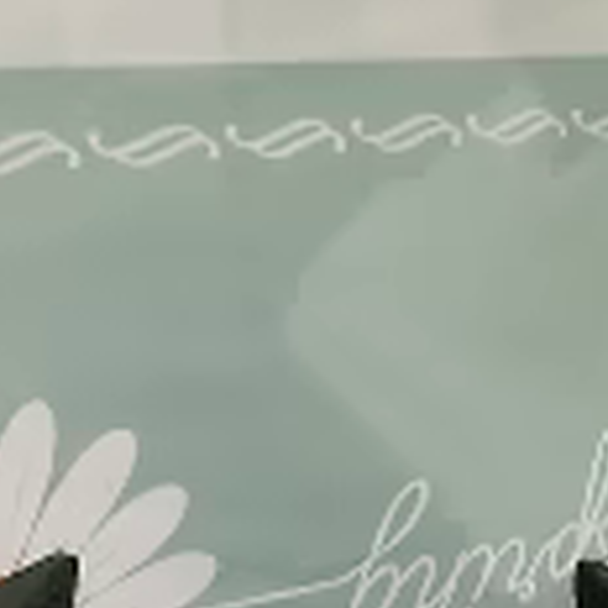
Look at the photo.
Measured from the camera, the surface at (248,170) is 32 cm away.
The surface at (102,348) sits 30 cm from the camera.
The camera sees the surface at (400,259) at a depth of 33 cm.
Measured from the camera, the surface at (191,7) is 31 cm away.
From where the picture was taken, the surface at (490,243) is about 34 cm away.
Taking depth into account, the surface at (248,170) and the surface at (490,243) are 7 cm apart.
